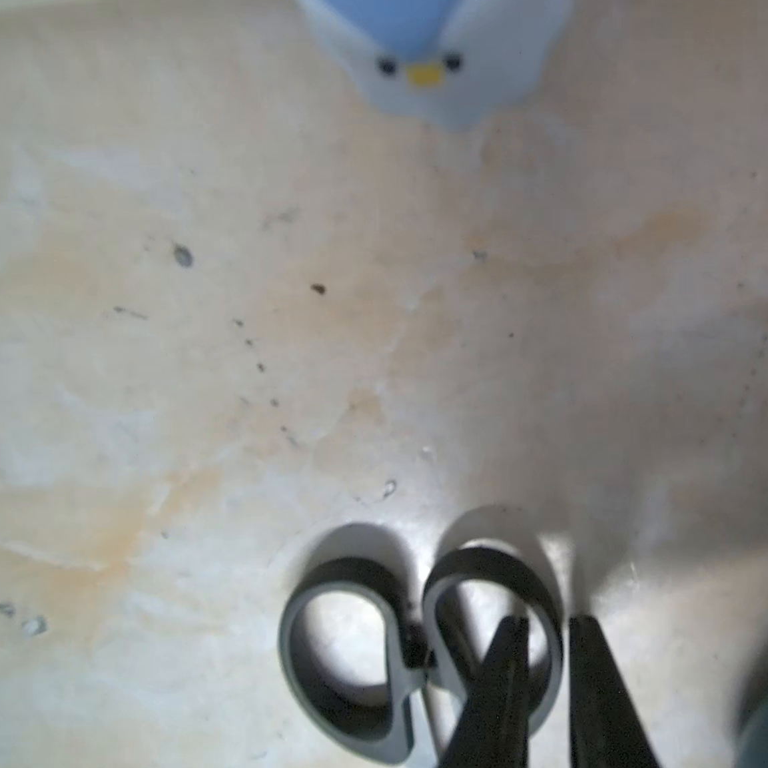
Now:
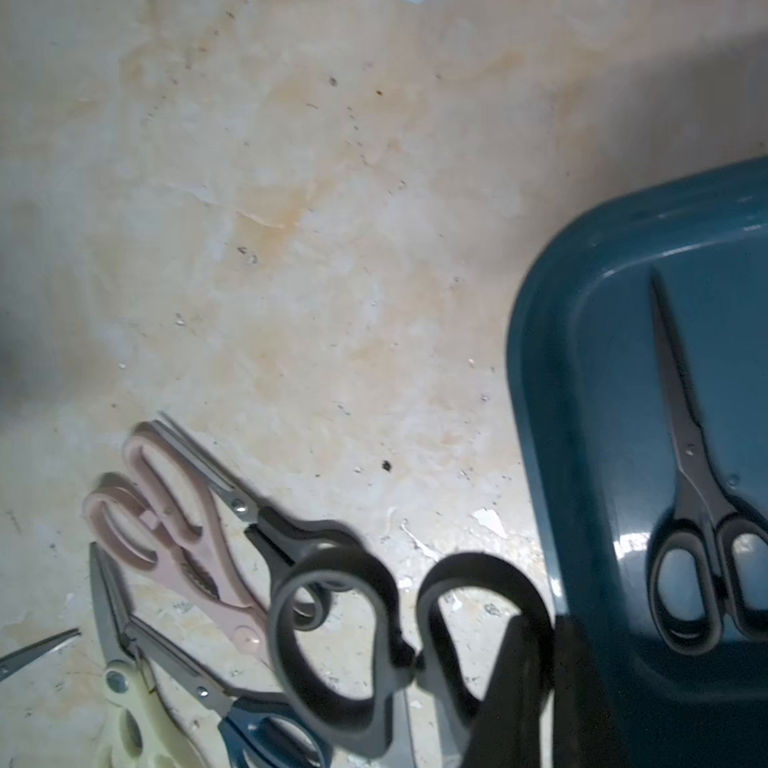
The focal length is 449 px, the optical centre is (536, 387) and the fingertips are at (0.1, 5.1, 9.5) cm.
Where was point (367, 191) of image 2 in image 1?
[303, 494]
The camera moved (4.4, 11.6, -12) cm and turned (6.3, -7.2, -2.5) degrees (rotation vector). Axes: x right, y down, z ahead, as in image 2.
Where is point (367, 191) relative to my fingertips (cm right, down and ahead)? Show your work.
In image 1: (303, 494)
Lens distortion: small
Without the rotation = (303, 494) rotated by (-6.3, 7.2, 2.5) degrees = (359, 531)
Parallax in y = 531 − 191 = 340 px
Pixels from centre = 531 − 387 = 144 px
Depth = (focal length × move down − pixels from centre × move ahead) / parallax = (449 × 11.6 − 144 × (-12)) / 340 = (5208.4 − (-1728)) / 340 = 6936.4 / 340 = 20.4 cm
Right of the camera ≈ -7.7 cm
Down from the camera ≈ -8.3 cm
Offset = (right, down, depth) − fingertips = (-7.7, -8.3, 20.4) − (0.1, 5.1, 9.5) = (-7.8, -13.4, 10.9) cm
Between the fingers? no
